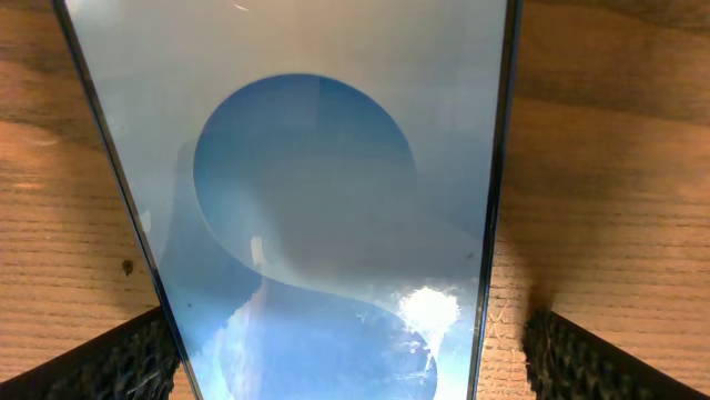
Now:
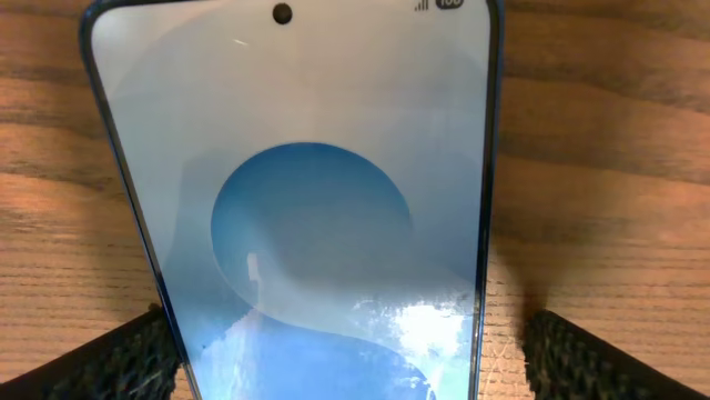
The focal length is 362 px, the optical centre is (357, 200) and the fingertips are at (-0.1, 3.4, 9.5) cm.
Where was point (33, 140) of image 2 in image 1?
out of view
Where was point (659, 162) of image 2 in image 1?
[683, 104]
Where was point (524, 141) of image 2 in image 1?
[529, 77]
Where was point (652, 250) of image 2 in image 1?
[669, 206]
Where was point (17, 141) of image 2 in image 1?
out of view
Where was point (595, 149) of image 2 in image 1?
[610, 87]
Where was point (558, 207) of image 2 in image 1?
[566, 155]
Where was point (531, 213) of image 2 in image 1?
[536, 162]
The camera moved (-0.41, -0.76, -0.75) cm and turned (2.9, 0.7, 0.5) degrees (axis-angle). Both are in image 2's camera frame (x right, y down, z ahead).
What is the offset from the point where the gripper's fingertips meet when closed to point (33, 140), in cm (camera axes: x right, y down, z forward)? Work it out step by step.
In image 1: out of view, so can't triangulate
Depth by eye ≈ 7.8 cm
Right of the camera = (x - centre x) * depth / focal length = (33 - 357) * 7.8 / 362 = -7.0 cm
Down from the camera = (y - centre y) * depth / focal length = (140 - 200) * 7.8 / 362 = -1.3 cm
From the fingertips = (right, down, depth) - fingertips = (-7.0, -1.3, 7.8) - (-0.1, 3.4, 9.5) = (-6.9, -4.7, -1.7) cm
Is that point where the fingertips would close? no
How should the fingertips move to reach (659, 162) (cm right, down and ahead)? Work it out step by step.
In image 1: (683, 104)
Lens distortion: small
Without the rotation = (683, 104) rotated by (-2.9, -0.7, -0.5) degrees = (670, 122)
Shift in y = 122 - 162 = -40 px
Pixels from centre = 122 - 200 = -78 px
Depth = (focal length * move down - pixels from centre * move ahead) / shift = (362 * (-0.76) - (-78) * (-0.75)) / (-40) = (-275.12 - 58.5) / (-40) = -333.62 / (-40) = 8.3 cm
Right of the camera = (x - centre x) * depth / focal length = (659 - 357) * 8.3 / 362 = 6.9 cm
Down from the camera = (y - centre y) * depth / focal length = (162 - 200) * 8.3 / 362 = -0.9 cm
From the fingertips = (right, down, depth) - fingertips = (6.9, -0.9, 8.3) - (-0.1, 3.4, 9.5) = (7.0, -4.3, -1.2) cm
Is that point where the fingertips would close? no
